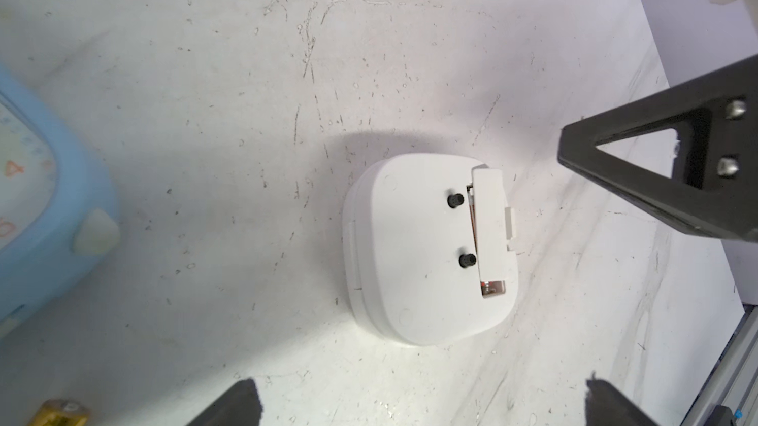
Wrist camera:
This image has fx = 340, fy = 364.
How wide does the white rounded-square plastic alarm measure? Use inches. About 3.5 inches, judging by the image.
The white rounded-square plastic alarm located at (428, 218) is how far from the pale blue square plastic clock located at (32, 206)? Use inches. About 5.4 inches, straight-line.
